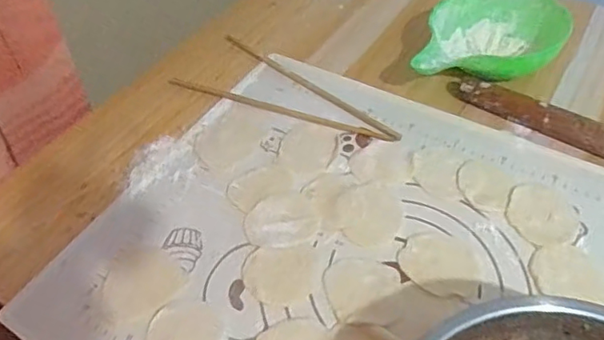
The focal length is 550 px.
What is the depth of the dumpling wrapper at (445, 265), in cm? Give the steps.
Edges: (398, 263), (480, 264)
Actual span ≈ 6.8 cm
Apparent span = √((480 − 398)² + (264 − 263)²) = 82 px
Depth = focal length × actual span / apparent span = 550 × 6.8 / 82 = 45.6 cm
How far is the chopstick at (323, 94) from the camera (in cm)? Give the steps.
Edges: (228, 34), (398, 140)
Actual span ≈ 22.8 cm
Apparent span = √((398 − 228)² + (140 − 34)²) = 200 px
Depth = focal length × actual span / apparent span = 550 × 22.8 / 200 = 62.7 cm
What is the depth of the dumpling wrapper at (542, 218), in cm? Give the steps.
Edges: (505, 215), (577, 215)
Actual span ≈ 6.4 cm
Apparent span = 577 − 505 = 72 px
Depth = focal length × actual span / apparent span = 550 × 6.4 / 72 = 48.9 cm
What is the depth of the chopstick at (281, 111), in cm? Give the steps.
Edges: (168, 81), (393, 140)
Actual span ≈ 25.6 cm
Apparent span = √((393 − 168)² + (140 − 81)²) = 233 px
Depth = focal length × actual span / apparent span = 550 × 25.6 / 233 = 60.4 cm
